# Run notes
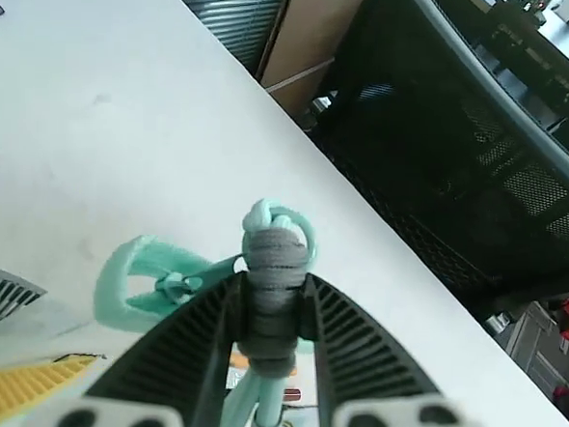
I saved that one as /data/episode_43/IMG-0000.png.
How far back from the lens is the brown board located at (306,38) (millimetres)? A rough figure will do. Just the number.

1282

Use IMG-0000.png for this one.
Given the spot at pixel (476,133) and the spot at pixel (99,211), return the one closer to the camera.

spot at pixel (99,211)

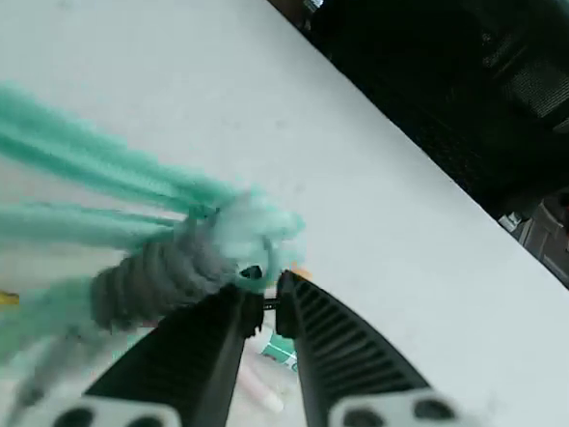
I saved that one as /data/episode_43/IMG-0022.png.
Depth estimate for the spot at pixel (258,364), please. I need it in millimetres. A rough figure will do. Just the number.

318

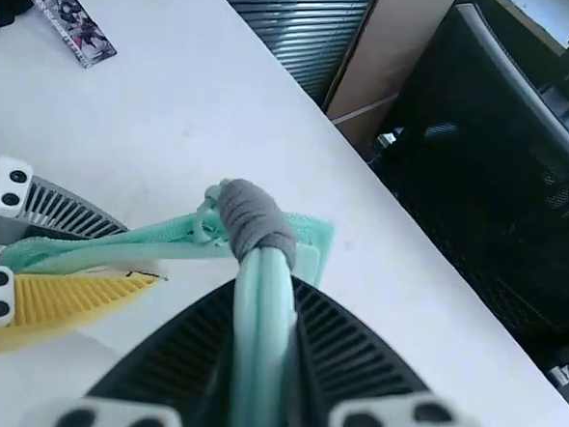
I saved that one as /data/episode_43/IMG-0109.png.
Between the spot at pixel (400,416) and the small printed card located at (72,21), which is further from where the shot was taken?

small printed card located at (72,21)

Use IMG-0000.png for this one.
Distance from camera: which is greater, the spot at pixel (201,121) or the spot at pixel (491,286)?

spot at pixel (491,286)

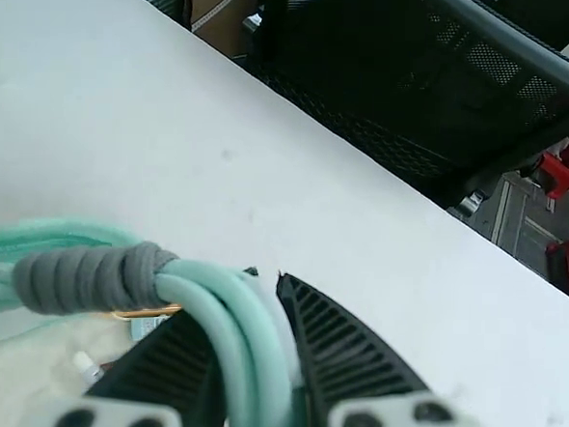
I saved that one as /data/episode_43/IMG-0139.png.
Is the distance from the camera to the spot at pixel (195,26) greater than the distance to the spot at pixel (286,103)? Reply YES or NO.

YES

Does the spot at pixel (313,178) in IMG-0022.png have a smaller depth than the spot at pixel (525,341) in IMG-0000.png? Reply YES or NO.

YES

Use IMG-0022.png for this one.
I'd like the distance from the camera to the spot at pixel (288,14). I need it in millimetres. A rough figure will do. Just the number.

1412

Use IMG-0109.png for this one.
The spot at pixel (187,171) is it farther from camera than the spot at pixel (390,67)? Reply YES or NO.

NO

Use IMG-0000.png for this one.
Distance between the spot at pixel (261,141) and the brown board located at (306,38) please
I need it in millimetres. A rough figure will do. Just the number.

881

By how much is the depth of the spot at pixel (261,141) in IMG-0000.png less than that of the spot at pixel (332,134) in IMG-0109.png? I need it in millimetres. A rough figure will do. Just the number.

81

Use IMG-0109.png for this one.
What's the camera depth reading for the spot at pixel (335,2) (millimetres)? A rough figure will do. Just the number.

1062

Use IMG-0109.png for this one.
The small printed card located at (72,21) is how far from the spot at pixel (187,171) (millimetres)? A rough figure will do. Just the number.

217

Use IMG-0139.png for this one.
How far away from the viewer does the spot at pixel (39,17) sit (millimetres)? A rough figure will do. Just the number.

468

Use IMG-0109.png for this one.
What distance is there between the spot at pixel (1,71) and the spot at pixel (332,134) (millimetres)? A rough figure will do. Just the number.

388

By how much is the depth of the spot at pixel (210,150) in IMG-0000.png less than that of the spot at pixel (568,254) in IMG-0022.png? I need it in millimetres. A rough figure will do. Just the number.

1277

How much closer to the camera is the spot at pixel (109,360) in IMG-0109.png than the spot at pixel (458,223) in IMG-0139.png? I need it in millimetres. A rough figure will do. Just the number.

177

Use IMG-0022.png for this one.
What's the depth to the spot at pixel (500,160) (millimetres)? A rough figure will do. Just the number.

625

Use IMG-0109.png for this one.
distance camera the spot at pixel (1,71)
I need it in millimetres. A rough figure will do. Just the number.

450

